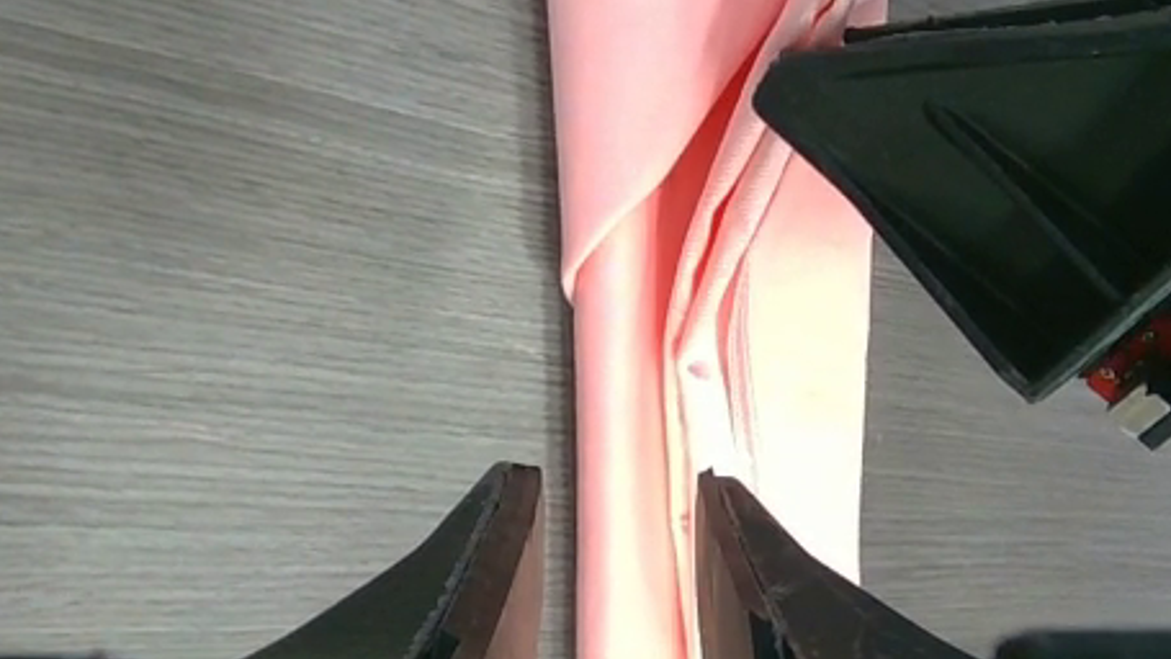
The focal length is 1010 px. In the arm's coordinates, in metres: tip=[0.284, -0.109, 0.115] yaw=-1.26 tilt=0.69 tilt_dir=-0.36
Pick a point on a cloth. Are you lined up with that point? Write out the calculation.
Cloth: pixel (714, 258)
Where the gripper would land, going straight down: (417, 309)
Error right in the picture ≈ 0.066 m
Error up in the picture ≈ 0.010 m
Picture right, in the arm's axes = (cos(yaw), sin(yaw)) = (cos(-1.26), sin(-1.26)) = (0.306, -0.952)
Picture up, in the arm's axes = (-sin(yaw), cos(yaw)) = (0.952, 0.306)
Move = error right × picture right + error up × picture up = 0.066 × (0.306, -0.952) + 0.010 × (0.952, 0.306) = (0.030, -0.060) m
New position = tip + move = (0.284, -0.109) + (0.030, -0.060) = (0.314, -0.169) m
Distance to move = √(0.030² + (-0.060)²) = 0.067 m
Lined up (within 0.02 m)? 0.067 ≥ 0.02, so no
